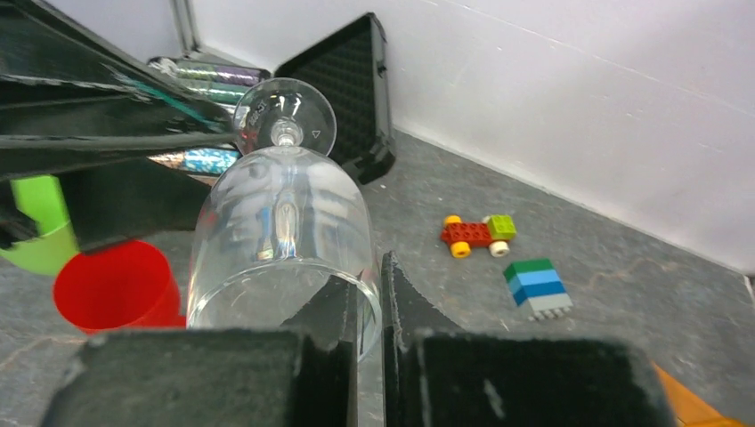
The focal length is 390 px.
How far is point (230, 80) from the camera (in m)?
0.646
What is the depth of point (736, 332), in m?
0.588
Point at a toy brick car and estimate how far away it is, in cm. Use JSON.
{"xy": [489, 235], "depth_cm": 58.0}
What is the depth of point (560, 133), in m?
0.650
